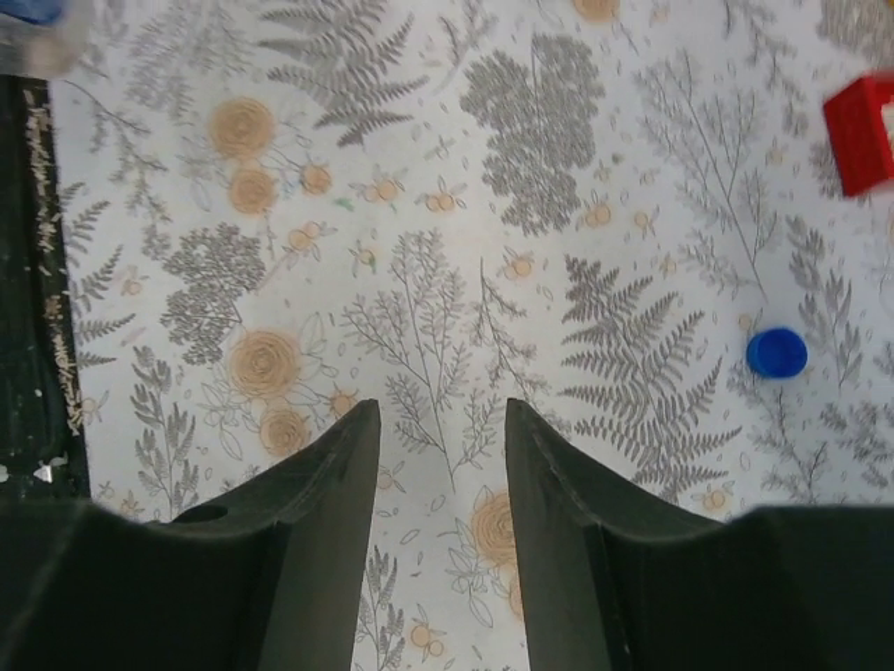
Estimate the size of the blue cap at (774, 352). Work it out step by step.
Physical size: about 3.3 cm
Opposite edges: (746, 352), (806, 352)
Size in the image = 806 - 746 = 60 px
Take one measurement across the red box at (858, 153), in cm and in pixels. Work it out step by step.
Physical size: about 6.6 cm
Opposite edges: (858, 78), (858, 195)
Size in the image = 195 - 78 = 117 px
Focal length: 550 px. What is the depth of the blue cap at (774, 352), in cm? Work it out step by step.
Depth = focal length * physical size / size in the image = 550 * 3.3 / 60 = 30.2 cm
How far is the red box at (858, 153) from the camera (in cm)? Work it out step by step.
Depth = focal length * physical size / size in the image = 550 * 6.6 / 117 = 31.0 cm
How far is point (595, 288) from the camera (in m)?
0.33
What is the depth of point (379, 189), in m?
0.33
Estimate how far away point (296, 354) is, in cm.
32.3
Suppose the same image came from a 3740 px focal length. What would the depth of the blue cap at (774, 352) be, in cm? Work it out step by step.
Depth = focal length * physical size / size in the image = 3740 * 3.3 / 60 = 205.7 cm
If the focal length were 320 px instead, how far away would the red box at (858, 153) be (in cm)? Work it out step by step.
Depth = focal length * physical size / size in the image = 320 * 6.6 / 117 = 18.1 cm
